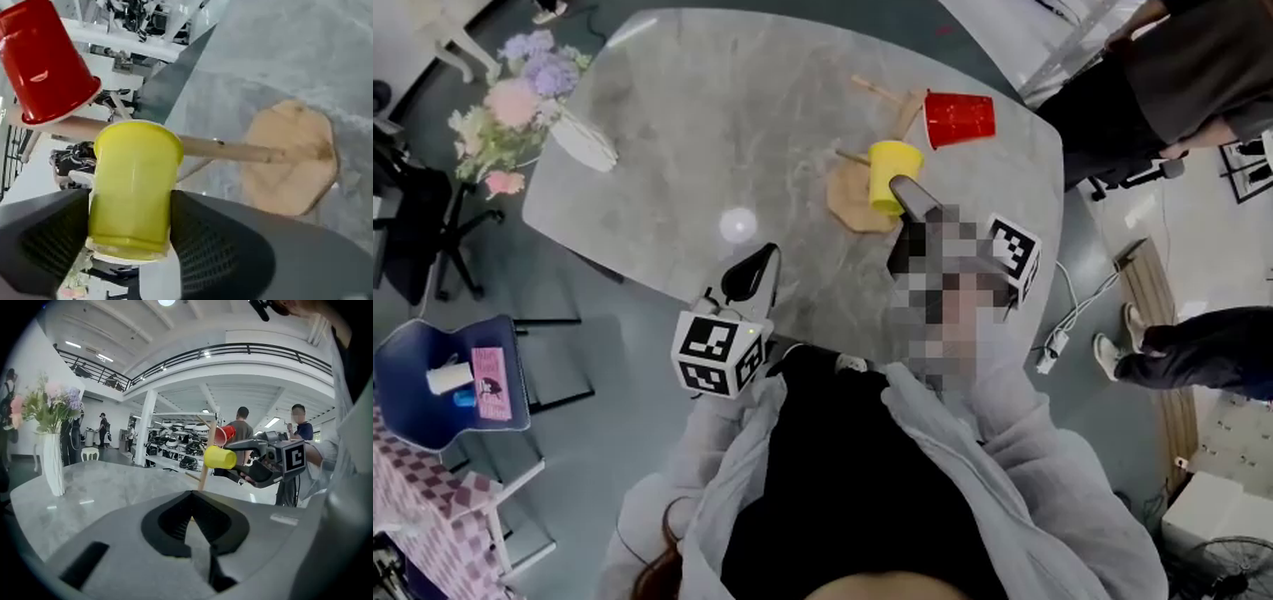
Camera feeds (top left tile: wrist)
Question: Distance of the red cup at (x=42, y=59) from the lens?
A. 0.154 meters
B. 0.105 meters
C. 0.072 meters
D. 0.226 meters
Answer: C

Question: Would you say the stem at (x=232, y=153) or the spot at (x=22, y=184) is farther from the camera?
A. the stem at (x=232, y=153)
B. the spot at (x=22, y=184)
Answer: B

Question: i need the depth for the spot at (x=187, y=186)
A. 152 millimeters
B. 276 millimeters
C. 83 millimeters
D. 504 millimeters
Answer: D

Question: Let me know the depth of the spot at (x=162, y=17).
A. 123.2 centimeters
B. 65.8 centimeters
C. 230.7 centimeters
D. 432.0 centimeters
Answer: C

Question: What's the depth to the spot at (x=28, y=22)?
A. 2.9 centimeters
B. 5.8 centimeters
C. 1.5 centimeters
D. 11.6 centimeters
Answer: B

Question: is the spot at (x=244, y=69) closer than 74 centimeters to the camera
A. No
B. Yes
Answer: B

